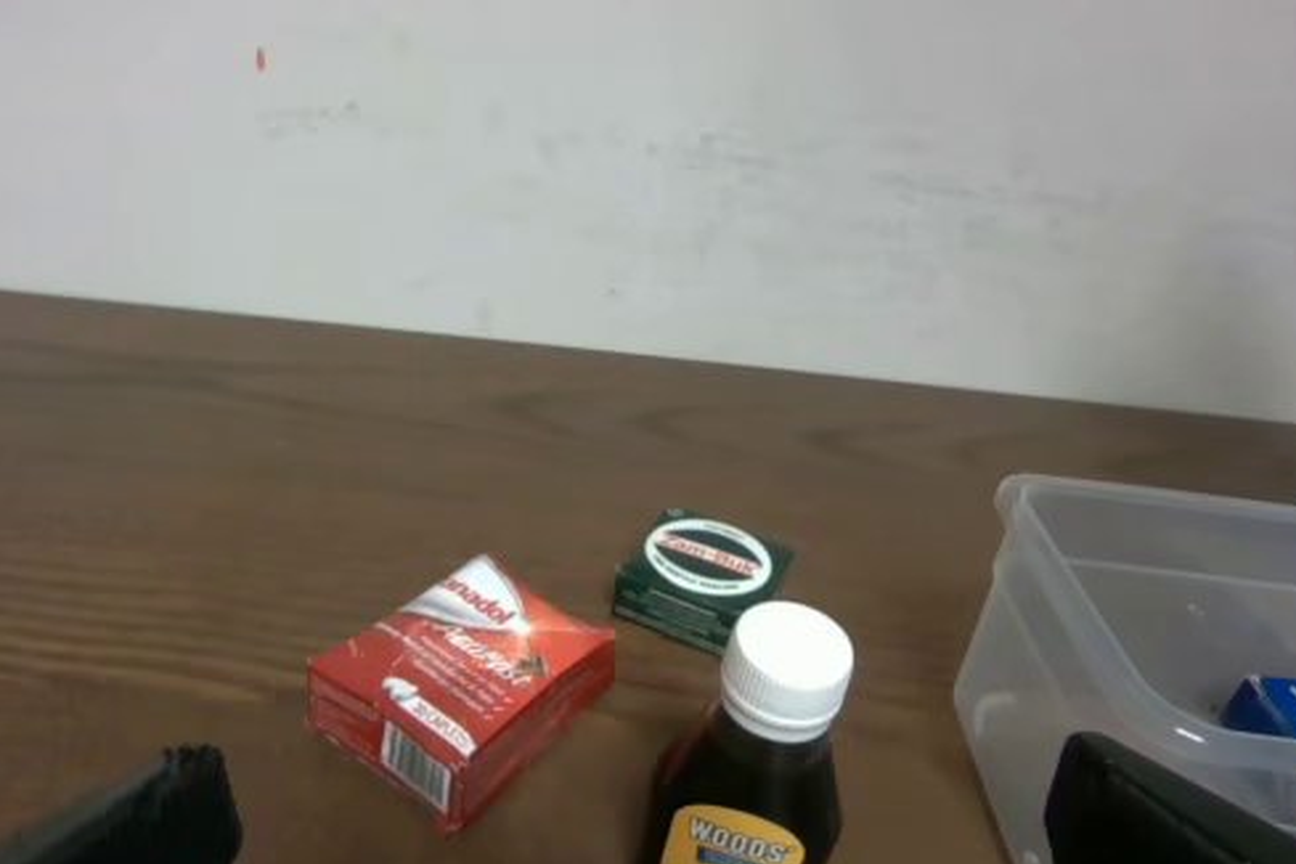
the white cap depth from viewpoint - 201 millimeters
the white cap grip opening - 28 millimeters
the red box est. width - 83 millimeters
